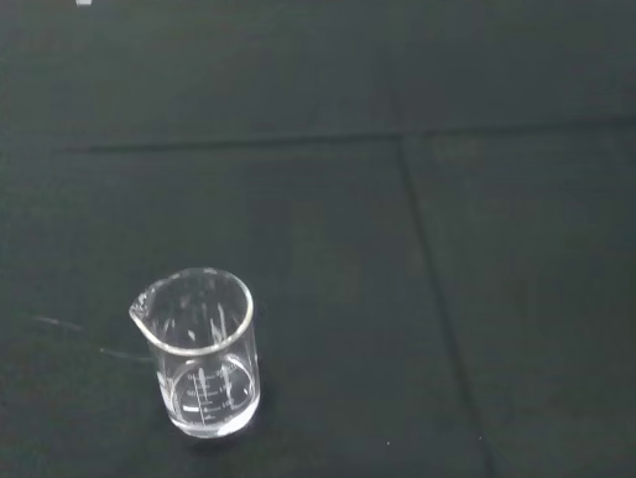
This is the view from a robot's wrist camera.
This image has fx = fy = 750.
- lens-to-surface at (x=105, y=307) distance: 58.6 centimetres.
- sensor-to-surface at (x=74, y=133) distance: 75.0 centimetres.
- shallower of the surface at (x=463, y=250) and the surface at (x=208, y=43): The surface at (x=463, y=250).
